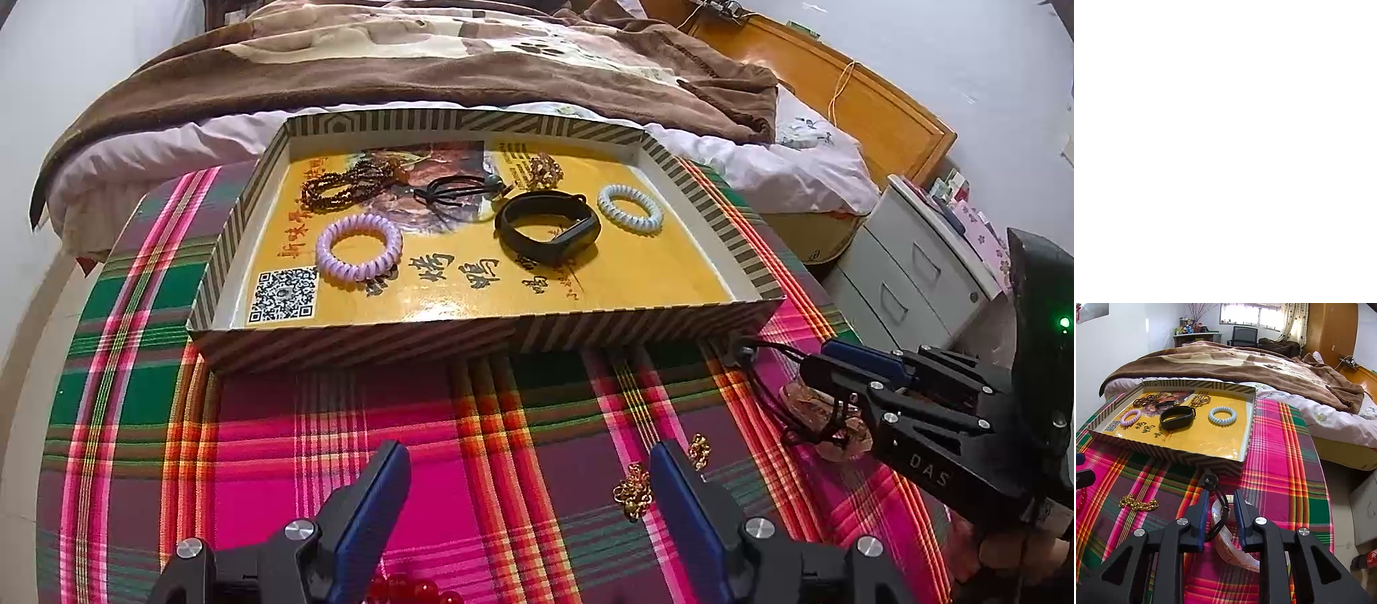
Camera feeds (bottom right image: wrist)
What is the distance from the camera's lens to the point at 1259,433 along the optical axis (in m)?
0.246

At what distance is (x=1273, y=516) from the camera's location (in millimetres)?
150

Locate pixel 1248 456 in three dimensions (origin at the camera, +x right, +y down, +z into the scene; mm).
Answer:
(32, 5, 209)

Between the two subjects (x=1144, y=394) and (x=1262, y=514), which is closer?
(x=1262, y=514)

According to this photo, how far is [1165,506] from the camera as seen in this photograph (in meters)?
0.149

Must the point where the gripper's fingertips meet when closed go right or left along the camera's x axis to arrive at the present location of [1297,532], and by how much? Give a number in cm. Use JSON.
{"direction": "right", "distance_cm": 4.6}

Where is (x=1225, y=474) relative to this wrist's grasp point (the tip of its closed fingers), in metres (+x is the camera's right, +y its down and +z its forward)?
(0.003, -0.014, 0.053)

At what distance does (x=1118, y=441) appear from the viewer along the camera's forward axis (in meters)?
0.179

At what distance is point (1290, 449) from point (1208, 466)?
143 millimetres

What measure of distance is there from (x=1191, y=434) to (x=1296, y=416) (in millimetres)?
244

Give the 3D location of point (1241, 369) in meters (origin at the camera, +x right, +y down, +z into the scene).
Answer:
(0.083, -0.448, 0.668)

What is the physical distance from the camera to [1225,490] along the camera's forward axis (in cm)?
17.0

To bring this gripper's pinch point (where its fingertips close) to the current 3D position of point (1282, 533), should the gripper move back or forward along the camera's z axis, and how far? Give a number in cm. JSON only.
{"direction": "back", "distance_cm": 6.0}

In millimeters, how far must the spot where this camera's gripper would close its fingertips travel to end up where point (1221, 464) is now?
46

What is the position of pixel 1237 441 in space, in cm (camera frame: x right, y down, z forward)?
(1.8, -2.0, 22.7)

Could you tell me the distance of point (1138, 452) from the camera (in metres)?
0.190

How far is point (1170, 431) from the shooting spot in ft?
0.756

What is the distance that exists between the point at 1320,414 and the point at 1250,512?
58.6 cm

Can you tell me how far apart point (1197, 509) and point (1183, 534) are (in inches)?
0.88

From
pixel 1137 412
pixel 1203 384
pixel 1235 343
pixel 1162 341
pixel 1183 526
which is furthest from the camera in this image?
pixel 1235 343

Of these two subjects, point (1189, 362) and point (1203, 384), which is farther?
point (1189, 362)

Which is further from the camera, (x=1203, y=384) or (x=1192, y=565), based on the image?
(x=1203, y=384)

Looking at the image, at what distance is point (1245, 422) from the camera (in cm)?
26.1

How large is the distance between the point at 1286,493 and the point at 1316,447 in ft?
1.718

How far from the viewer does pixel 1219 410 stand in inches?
10.77

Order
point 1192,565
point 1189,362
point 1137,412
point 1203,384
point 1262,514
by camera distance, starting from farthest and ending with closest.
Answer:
point 1189,362, point 1203,384, point 1137,412, point 1262,514, point 1192,565

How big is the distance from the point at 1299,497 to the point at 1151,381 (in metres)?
0.447
